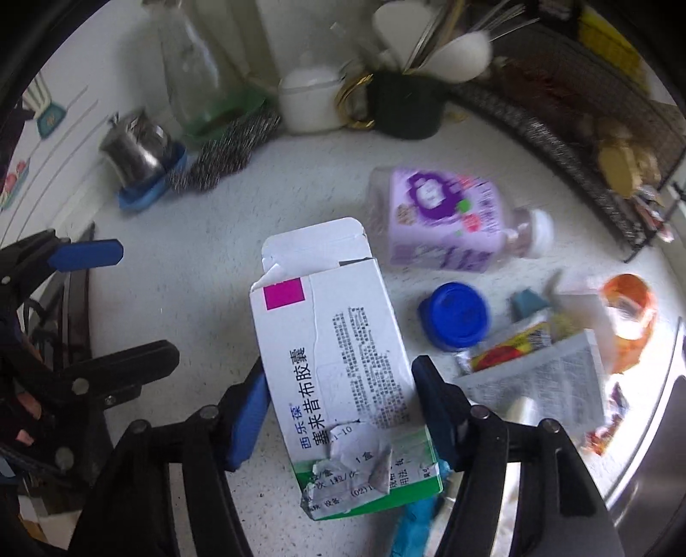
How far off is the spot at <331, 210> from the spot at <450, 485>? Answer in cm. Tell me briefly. Close to 21.5 cm.
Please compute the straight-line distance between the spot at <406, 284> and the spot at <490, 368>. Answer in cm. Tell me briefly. Around 8.2 cm.
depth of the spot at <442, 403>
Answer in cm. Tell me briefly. 7.4 cm from the camera.
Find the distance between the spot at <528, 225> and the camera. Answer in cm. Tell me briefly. Maybe 14.2 cm.
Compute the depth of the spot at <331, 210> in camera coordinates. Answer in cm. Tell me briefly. Estimated at 21.5 cm.
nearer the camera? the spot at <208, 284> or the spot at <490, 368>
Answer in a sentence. The spot at <490, 368> is closer to the camera.
